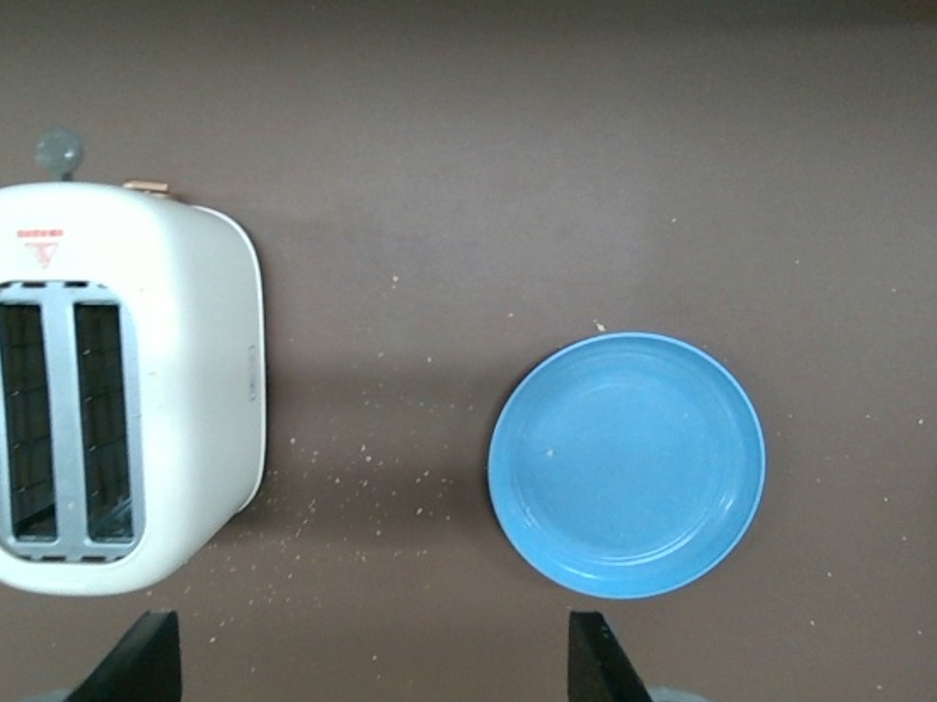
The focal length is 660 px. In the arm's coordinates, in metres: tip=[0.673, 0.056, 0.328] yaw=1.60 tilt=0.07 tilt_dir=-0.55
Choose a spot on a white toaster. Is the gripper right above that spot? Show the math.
White toaster: at (99, 307)
Going straight down, the gripper lands at: (423, 390)
Gap right in the image ≈ -0.166 m
Gap up in the image ≈ 0.073 m
Image right, in the arm's axes = (cos(yaw), sin(yaw)) = (cos(1.60), sin(1.60)) = (-0.029, 1.000)
Image up, in the arm's axes = (-sin(yaw), cos(yaw)) = (-1.000, -0.029)
Move = gap right * image right + gap up * image up = -0.166 * (-0.029, 1.000) + 0.073 * (-1.000, -0.029) = (-0.068, -0.168) m
Target = tip + move = (0.673, 0.056) + (-0.068, -0.168) = (0.605, -0.112) m
Length of the move = sqrt((-0.068)^2 + (-0.168)^2) = 0.181 m
Lined up (within 0.02 m)? 0.181 >= 0.02, so no
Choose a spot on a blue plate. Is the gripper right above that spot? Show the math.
Blue plate: at (626, 454)
Going straight down, the gripper lands at: (423, 390)
Gap right in the image ≈ 0.152 m
Gap up in the image ≈ -0.049 m
Image right, in the arm's axes = (cos(yaw), sin(yaw)) = (cos(1.60), sin(1.60)) = (-0.029, 1.000)
Image up, in the arm's axes = (-sin(yaw), cos(yaw)) = (-1.000, -0.029)
Move = gap right * image right + gap up * image up = 0.152 * (-0.029, 1.000) + (-0.049) * (-1.000, -0.029) = (0.045, 0.153) m
Target = tip + move = (0.673, 0.056) + (0.045, 0.153) = (0.718, 0.209) m
Length of the move = sqrt(0.045^2 + 0.153^2) = 0.159 m
Lined up (within 0.02 m)? 0.159 >= 0.02, so no
